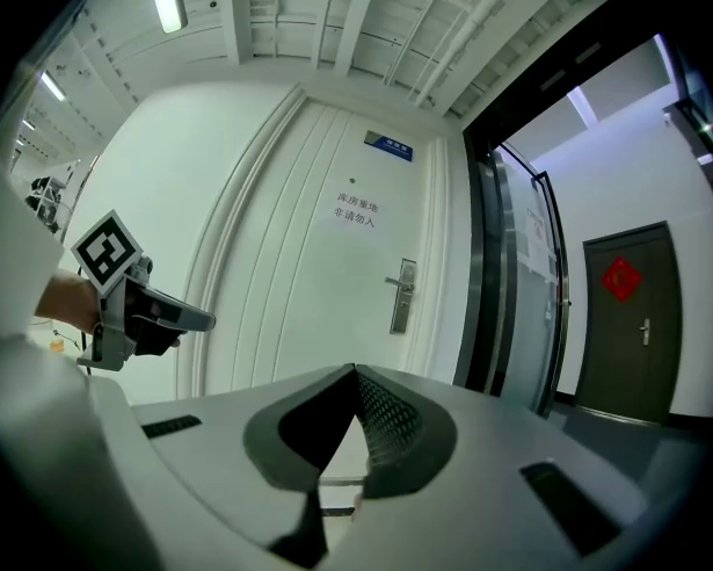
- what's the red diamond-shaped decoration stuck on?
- the dark door on the right
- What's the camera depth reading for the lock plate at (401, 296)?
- Approximately 760 mm
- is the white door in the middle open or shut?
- The white door is shut.
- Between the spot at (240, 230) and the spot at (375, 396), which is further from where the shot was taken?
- The spot at (240, 230)
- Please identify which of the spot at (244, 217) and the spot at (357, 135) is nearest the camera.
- The spot at (244, 217)
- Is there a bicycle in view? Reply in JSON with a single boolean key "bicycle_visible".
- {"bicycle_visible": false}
